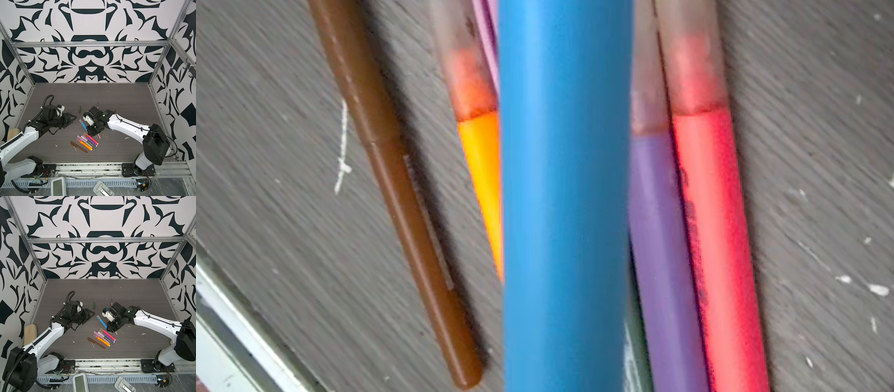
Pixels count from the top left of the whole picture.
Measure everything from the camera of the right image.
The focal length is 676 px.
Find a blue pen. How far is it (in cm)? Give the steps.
Position in the image: (566, 117)
Edge pixels: (500, 66), (631, 66)
Apparent size = 631 - 500 = 131 px
True size ≈ 1.4 cm
Distance = focal length × true size / apparent size = 676 × 1.4 / 131 = 7.2 cm
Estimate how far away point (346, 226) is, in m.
0.24
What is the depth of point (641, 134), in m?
0.18
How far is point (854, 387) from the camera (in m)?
0.18
